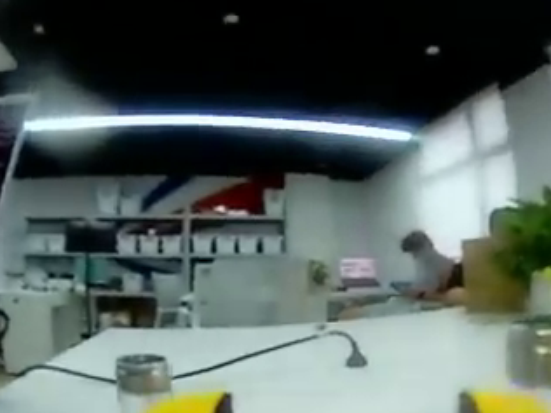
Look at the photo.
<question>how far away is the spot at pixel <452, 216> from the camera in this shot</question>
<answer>375 cm</answer>
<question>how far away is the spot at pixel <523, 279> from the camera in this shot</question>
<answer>87 cm</answer>
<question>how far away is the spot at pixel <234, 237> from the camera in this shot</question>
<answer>535 cm</answer>
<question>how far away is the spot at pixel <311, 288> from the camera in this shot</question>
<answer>327 cm</answer>
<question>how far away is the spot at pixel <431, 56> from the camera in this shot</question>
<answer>284 cm</answer>
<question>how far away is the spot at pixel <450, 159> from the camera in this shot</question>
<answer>381 cm</answer>
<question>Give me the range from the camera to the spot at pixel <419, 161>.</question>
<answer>451 cm</answer>
